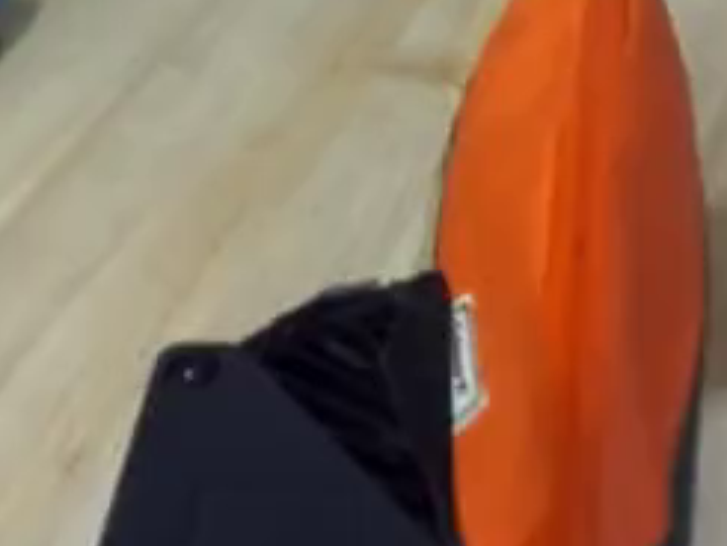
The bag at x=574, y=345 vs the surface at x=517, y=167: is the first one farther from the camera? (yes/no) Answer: no
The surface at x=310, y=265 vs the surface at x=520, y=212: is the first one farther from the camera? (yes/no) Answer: yes
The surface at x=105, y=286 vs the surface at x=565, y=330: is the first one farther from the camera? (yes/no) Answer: yes
